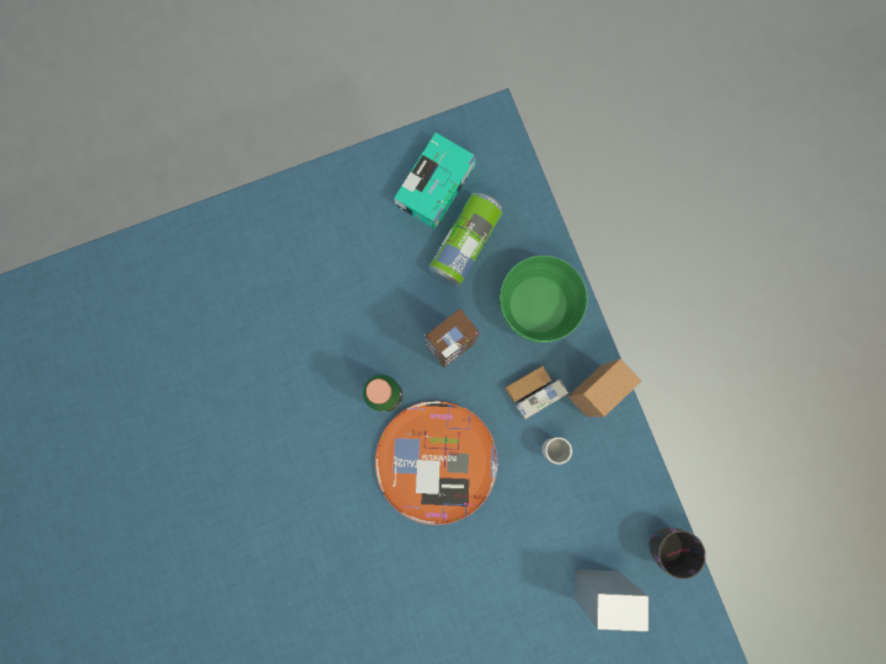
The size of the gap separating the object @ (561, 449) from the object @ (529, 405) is 41 mm.
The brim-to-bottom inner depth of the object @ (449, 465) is 10 mm.
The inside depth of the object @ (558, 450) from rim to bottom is 51 mm.
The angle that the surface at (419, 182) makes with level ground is 0 degrees.
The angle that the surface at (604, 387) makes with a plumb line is 90 degrees.
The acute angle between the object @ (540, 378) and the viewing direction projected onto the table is 57 degrees.
